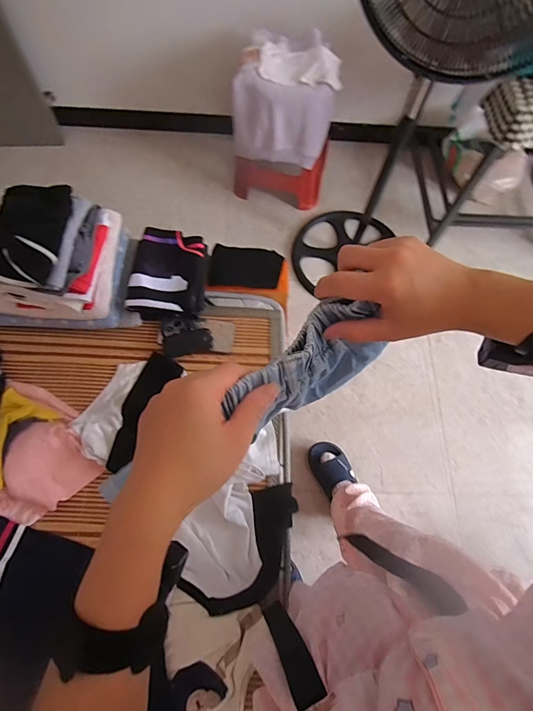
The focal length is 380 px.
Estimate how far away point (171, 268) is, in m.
0.873
